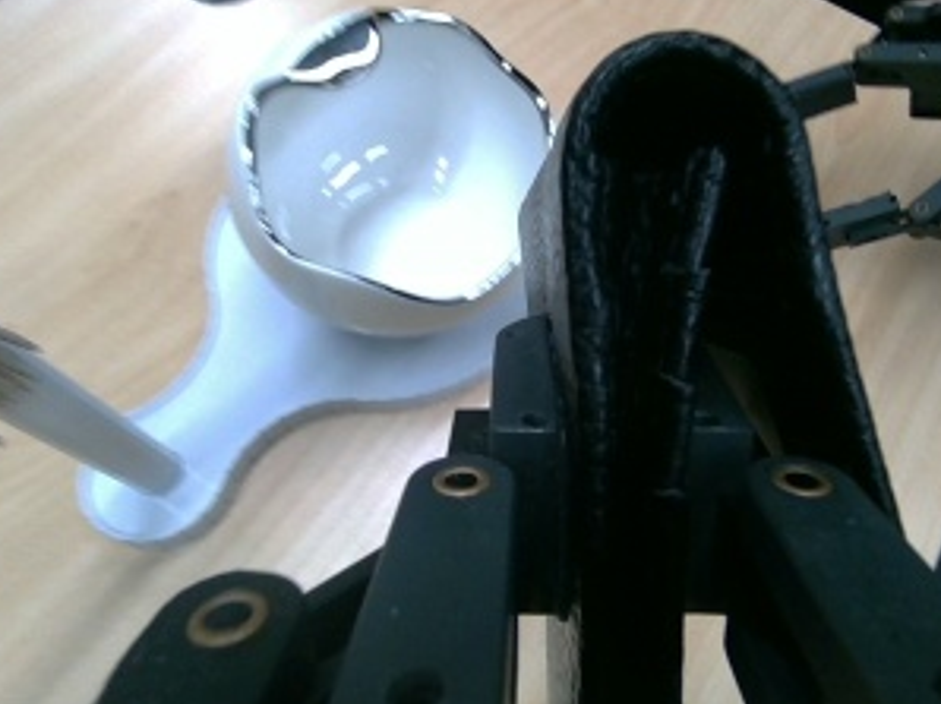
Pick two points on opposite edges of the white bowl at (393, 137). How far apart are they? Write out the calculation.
Physical size ≈ 13.3 cm
Edges: (348, 325), (423, 12)
Size in pixels = √((423 − 348)² + (325 − 12)²) = 322 px
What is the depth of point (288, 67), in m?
0.249
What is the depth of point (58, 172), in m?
0.357
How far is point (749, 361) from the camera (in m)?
0.098
